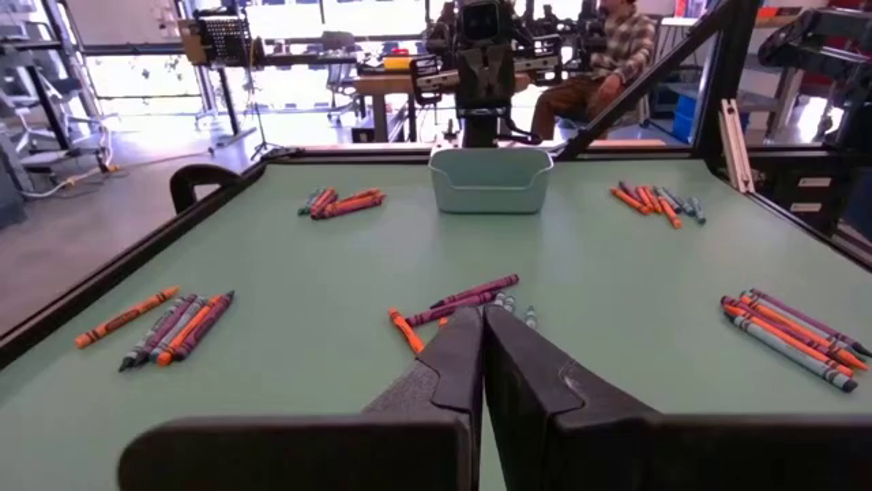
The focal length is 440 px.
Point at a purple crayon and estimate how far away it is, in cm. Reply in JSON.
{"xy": [510, 280], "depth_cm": 41.2}
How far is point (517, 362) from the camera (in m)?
0.075
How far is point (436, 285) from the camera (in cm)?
42.3
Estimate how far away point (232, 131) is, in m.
3.897
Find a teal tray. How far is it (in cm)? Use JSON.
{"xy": [497, 172], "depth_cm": 60.7}
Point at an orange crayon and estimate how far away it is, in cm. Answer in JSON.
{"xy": [86, 340], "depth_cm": 36.7}
